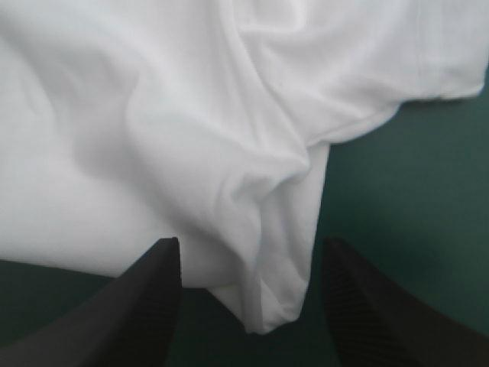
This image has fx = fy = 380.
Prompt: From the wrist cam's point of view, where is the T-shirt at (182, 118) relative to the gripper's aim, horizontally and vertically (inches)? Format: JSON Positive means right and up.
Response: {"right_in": -1.0, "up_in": 1.5}

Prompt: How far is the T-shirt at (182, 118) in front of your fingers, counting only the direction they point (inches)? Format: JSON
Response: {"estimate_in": 1.6}

